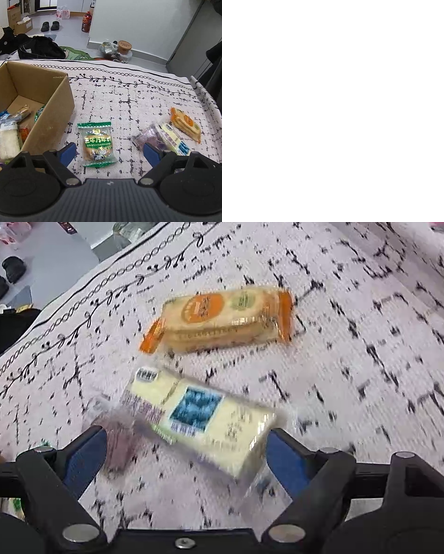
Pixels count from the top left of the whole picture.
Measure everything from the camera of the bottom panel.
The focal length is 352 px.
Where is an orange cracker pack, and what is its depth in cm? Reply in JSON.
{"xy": [222, 318], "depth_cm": 21.8}
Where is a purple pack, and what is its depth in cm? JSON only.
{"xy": [118, 438], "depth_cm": 22.3}
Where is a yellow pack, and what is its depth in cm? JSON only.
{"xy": [203, 415], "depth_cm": 19.5}
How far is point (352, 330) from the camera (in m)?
0.19
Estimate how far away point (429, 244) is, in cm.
14.7
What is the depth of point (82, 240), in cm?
151.8
